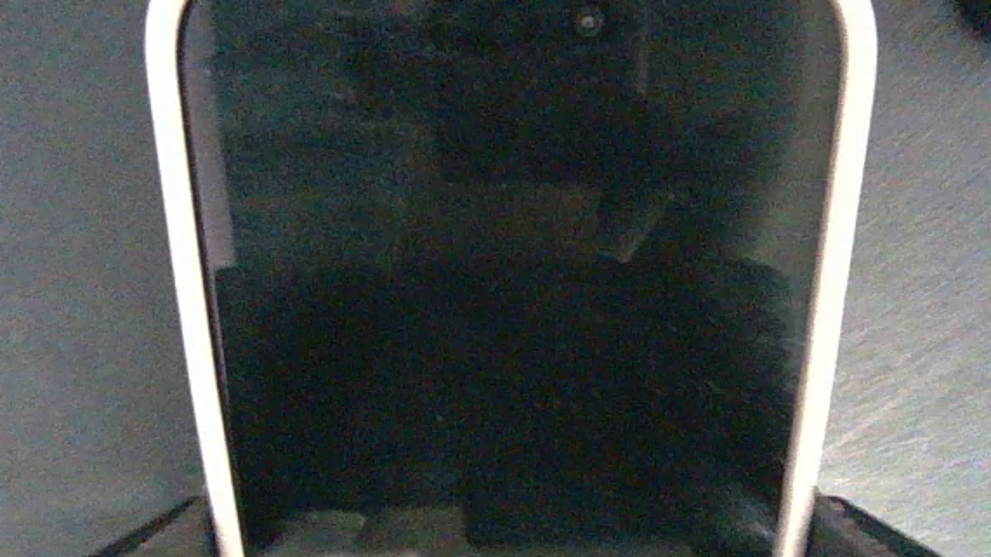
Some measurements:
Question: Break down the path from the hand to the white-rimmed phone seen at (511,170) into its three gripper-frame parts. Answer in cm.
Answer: 0.1 to the left, 5.1 up, 0.2 forward

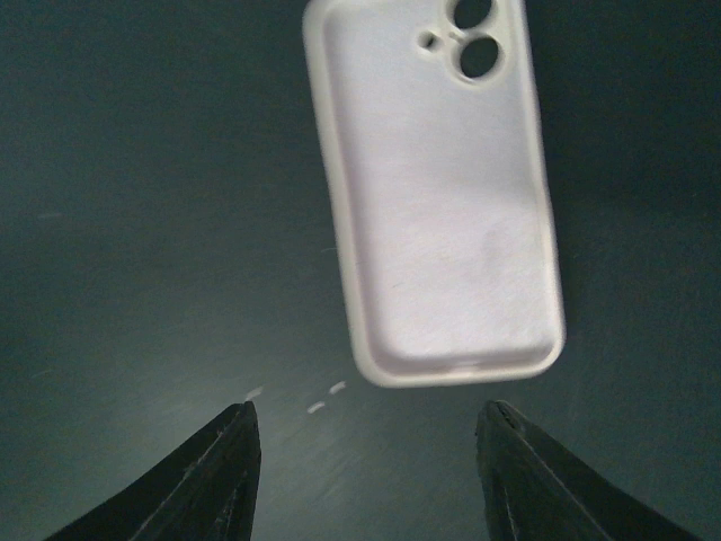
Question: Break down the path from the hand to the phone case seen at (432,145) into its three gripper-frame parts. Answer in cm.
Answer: 2.4 to the right, 4.2 up, 10.1 forward

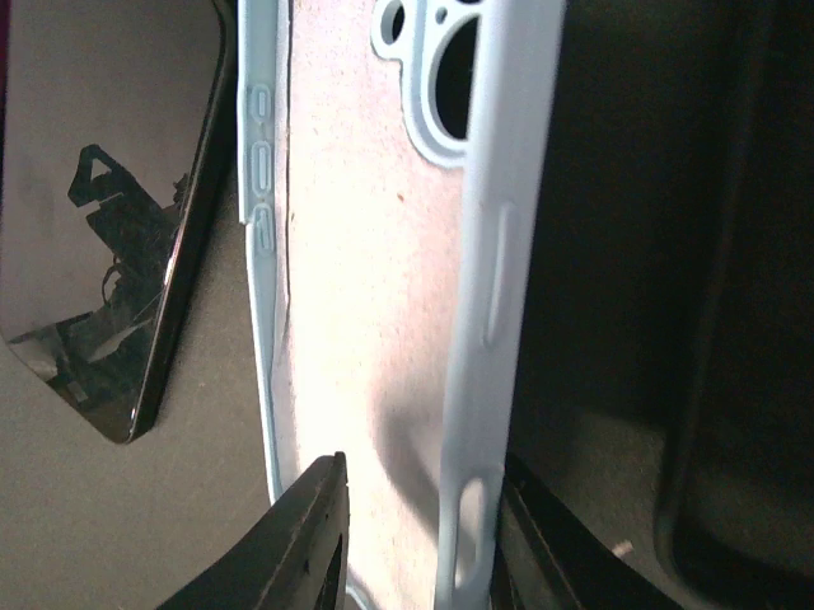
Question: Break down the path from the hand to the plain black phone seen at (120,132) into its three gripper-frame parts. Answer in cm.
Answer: 7.8 to the left, 5.6 up, 6.4 forward

